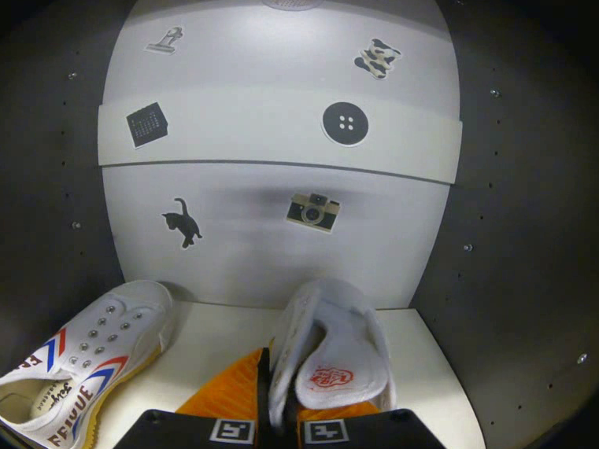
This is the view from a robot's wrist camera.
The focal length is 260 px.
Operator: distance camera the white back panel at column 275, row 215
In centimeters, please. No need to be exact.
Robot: about 23cm
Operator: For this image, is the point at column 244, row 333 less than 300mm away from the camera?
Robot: yes
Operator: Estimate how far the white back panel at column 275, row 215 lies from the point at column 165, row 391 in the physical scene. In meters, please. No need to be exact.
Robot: about 0.19m
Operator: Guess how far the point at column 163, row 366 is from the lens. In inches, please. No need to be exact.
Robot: about 6in
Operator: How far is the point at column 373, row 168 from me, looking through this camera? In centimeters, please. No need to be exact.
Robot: about 21cm
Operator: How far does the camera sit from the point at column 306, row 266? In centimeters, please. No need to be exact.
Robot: about 25cm
